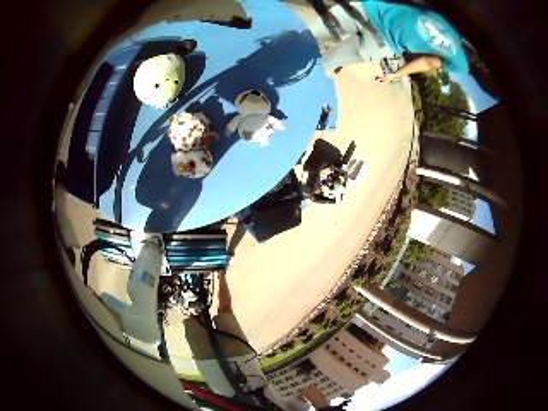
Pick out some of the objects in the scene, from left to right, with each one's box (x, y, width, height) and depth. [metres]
blue striped fabric: [166, 238, 63, 31], 0.393 m
white round plush toy: [168, 111, 49, 40], 0.204 m
white round plush toy: [171, 149, 41, 29], 0.232 m
white plush toy: [226, 89, 60, 57], 0.292 m
black chair: [247, 170, 56, 71], 0.808 m

